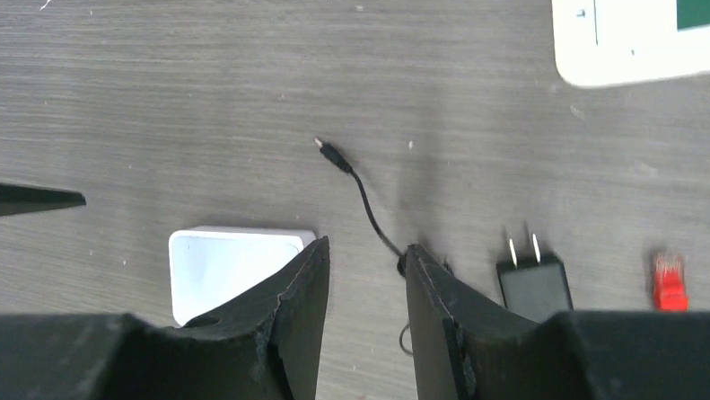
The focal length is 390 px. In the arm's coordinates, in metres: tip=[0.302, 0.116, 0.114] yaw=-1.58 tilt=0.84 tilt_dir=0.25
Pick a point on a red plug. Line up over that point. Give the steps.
Red plug: at (669, 294)
Going straight down, the gripper lands at: (410, 221)
Gap right in the image ~ 0.140 m
Gap up in the image ~ -0.034 m
Image right, in the arm's axes = (cos(yaw), sin(yaw)) = (cos(-1.58), sin(-1.58)) = (-0.009, -1.000)
Image up, in the arm's axes = (-sin(yaw), cos(yaw)) = (1.000, -0.009)
Move = gap right * image right + gap up * image up = 0.140 * (-0.009, -1.000) + (-0.034) * (1.000, -0.009) = (-0.035, -0.140) m
Target = tip + move = (0.302, 0.116) + (-0.035, -0.140) = (0.267, -0.024) m
Length of the move = sqrt((-0.035)**2 + (-0.140)**2) = 0.144 m
Lined up before moving (within 0.02 m)? 0.144 >= 0.02, so no
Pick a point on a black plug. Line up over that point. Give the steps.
Black plug: at (531, 276)
Going straight down, the gripper lands at: (410, 221)
Gap right in the image ~ 0.072 m
Gap up in the image ~ -0.028 m
Image right, in the arm's axes = (cos(yaw), sin(yaw)) = (cos(-1.58), sin(-1.58)) = (-0.009, -1.000)
Image up, in the arm's axes = (-sin(yaw), cos(yaw)) = (1.000, -0.009)
Move = gap right * image right + gap up * image up = 0.072 * (-0.009, -1.000) + (-0.028) * (1.000, -0.009) = (-0.029, -0.072) m
Target = tip + move = (0.302, 0.116) + (-0.029, -0.072) = (0.273, 0.044) m
Length of the move = sqrt((-0.029)**2 + (-0.072)**2) = 0.078 m
Lined up before moving (within 0.02 m)? 0.078 >= 0.02, so no
